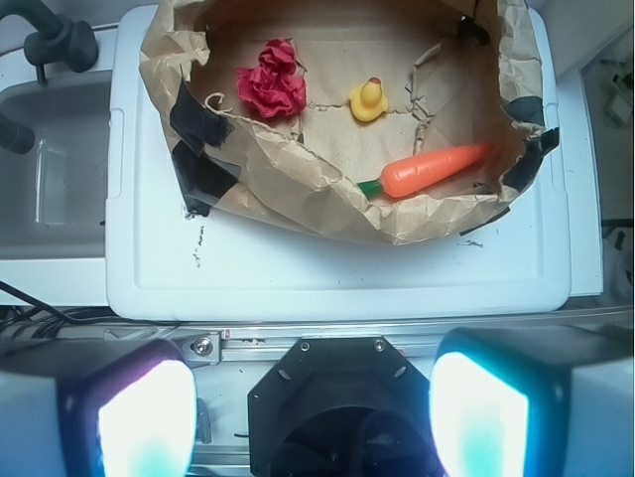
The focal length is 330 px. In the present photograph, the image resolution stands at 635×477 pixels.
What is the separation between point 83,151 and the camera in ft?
0.994

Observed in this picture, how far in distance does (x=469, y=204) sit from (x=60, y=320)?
0.357 meters

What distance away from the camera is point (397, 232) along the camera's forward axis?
7.89 inches

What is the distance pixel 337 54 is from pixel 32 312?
376 mm

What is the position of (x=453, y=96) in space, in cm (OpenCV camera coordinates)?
(13.7, -13.1, 28.5)

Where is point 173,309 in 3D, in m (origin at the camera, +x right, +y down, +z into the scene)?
(-0.114, 0.058, 0.287)

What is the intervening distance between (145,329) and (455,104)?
344mm

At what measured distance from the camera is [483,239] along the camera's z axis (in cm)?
28.5

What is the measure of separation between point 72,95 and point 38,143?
5.9cm

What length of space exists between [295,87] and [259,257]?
0.146 metres

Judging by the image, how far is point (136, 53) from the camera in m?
0.303

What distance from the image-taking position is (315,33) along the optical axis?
291 mm

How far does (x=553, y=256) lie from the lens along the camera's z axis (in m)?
0.283

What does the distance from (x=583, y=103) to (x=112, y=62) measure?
0.466 metres

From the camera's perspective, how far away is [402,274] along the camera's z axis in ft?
0.935

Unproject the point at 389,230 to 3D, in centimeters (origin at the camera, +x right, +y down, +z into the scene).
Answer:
(5.4, -0.8, 20.0)

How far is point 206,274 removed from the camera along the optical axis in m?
0.289

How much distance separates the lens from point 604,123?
0.289 meters
